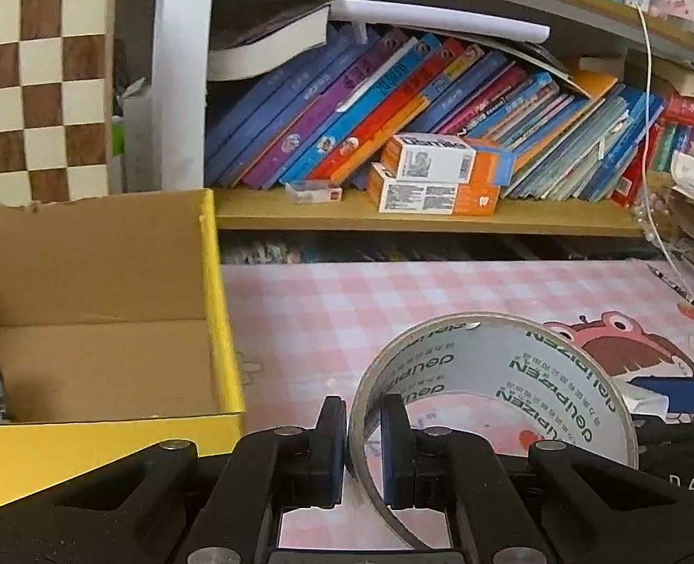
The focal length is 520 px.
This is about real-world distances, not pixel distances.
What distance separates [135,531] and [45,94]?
32.9 cm

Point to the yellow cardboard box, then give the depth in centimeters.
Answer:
[215, 301], 26.3 centimeters

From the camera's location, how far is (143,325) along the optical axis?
1.329 feet

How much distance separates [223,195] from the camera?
548 millimetres

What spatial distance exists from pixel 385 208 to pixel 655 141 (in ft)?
1.475

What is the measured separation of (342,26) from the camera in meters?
0.504

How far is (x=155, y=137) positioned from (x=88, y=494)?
431 millimetres

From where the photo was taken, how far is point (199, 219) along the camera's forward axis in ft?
1.211

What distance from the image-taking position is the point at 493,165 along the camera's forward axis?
0.564m

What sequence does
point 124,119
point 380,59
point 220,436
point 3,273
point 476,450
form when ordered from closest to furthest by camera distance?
point 476,450, point 220,436, point 3,273, point 124,119, point 380,59

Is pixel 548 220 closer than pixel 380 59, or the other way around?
pixel 380 59

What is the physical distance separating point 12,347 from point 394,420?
0.367m

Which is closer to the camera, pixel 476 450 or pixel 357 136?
pixel 476 450

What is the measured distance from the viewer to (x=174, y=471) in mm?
84

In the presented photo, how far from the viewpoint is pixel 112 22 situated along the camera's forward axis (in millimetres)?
290

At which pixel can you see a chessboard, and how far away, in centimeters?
(26, 92), 28.7 centimeters

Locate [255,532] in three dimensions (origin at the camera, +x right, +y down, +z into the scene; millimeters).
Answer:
(-13, 34, 65)

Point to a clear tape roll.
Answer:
(515, 378)

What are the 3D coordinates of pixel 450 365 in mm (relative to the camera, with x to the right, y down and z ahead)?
(32, 26, 157)

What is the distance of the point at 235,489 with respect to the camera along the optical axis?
77mm
